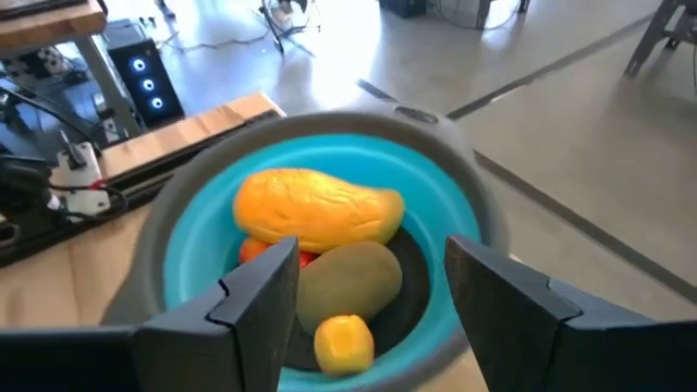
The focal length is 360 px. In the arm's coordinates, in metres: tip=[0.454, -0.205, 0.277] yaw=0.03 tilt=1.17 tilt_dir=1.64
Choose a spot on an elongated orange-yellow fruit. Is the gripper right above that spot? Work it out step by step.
Elongated orange-yellow fruit: at (316, 207)
Spot straight below the gripper: (385, 358)
Offset right in the picture ≈ -0.037 m
Offset up in the picture ≈ 0.096 m
Picture right, in the arm's axes = (cos(yaw), sin(yaw)) = (cos(0.03), sin(0.03)) = (1.000, 0.030)
Picture up, in the arm's axes = (-sin(yaw), cos(yaw)) = (-0.030, 1.000)
Move = offset right × picture right + offset up × picture up = -0.037 × (1.000, 0.030) + 0.096 × (-0.030, 1.000) = (-0.040, 0.095) m
Goal = tip + move = (0.454, -0.205) + (-0.040, 0.095) = (0.414, -0.110) m
Length of the move = √((-0.040)² + 0.095²) = 0.103 m
Lined up (within 0.02 m)? 0.103 ≥ 0.02, so no
